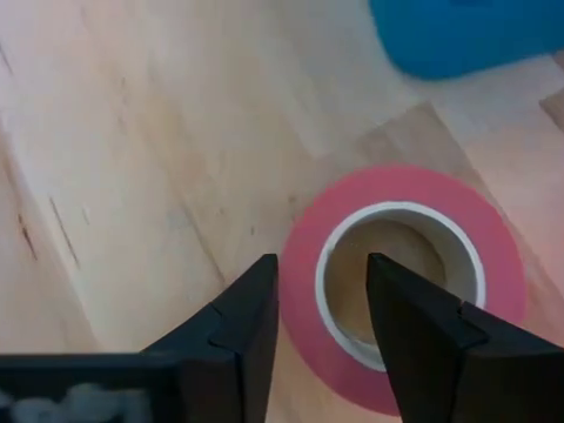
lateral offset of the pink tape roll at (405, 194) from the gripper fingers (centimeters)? Right 1.8 cm
